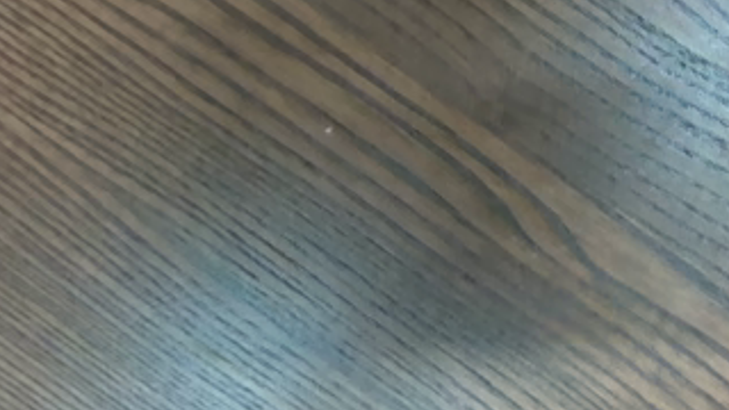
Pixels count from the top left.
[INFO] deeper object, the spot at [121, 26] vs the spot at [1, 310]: the spot at [1, 310]
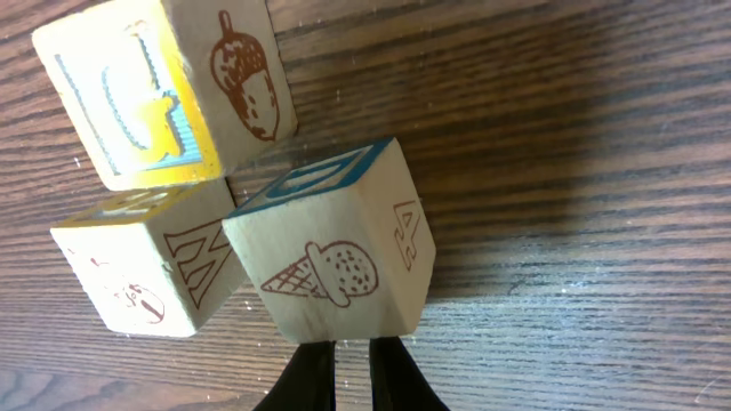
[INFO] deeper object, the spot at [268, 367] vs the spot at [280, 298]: the spot at [268, 367]
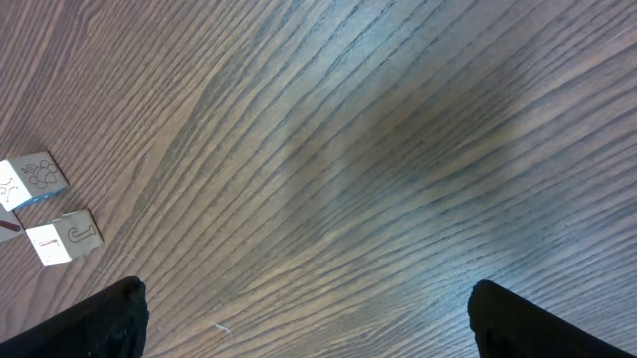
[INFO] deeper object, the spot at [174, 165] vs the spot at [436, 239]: the spot at [174, 165]
